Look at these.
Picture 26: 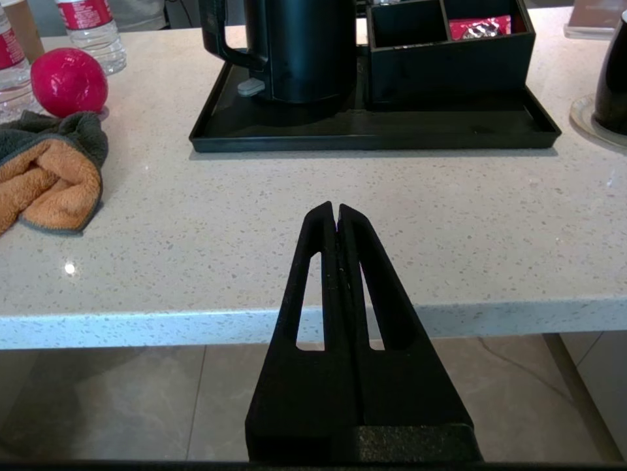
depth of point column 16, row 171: 40 cm
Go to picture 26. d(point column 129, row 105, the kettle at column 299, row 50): 24 cm
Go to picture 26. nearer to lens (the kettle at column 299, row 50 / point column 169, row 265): Point column 169, row 265
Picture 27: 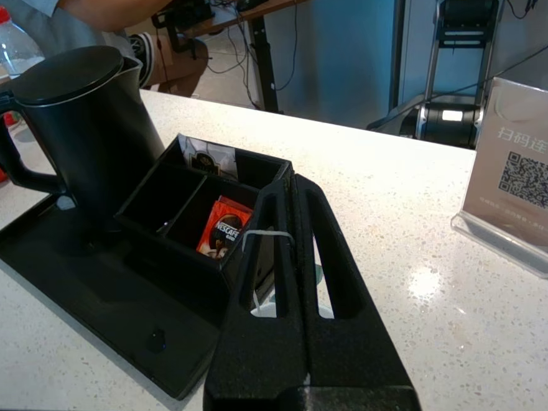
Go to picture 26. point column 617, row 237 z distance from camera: 34 cm
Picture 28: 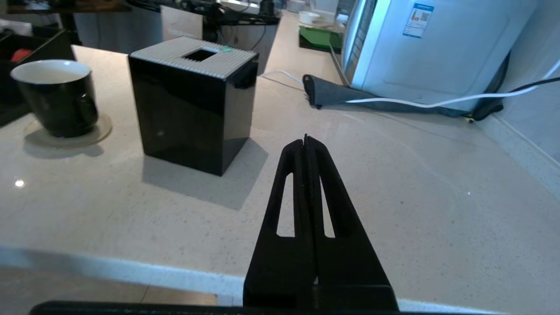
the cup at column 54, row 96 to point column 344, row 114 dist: 52 cm
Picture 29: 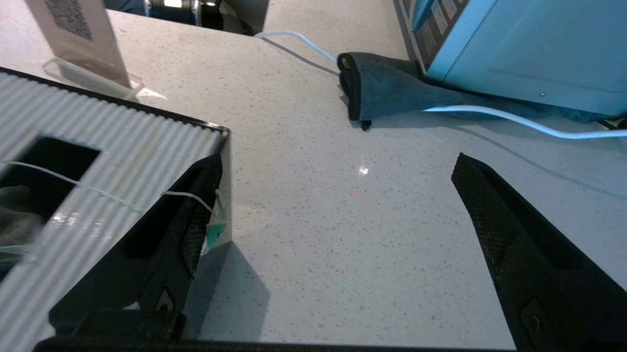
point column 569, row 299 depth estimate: 7 cm
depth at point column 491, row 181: 10 cm
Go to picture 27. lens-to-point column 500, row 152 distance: 36 cm
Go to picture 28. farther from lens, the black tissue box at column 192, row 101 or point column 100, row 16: Point column 100, row 16
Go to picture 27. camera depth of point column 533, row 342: 33 cm
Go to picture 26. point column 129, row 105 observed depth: 55 cm
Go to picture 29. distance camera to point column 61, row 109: 16 cm
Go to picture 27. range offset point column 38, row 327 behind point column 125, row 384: 6 cm
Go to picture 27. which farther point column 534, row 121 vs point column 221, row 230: Point column 221, row 230
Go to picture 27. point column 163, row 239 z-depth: 38 cm
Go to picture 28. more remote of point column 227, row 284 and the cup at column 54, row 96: The cup at column 54, row 96
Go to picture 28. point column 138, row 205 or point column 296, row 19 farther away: Point column 296, row 19
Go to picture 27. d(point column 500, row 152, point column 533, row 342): 16 cm
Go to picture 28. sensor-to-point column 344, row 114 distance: 64 cm
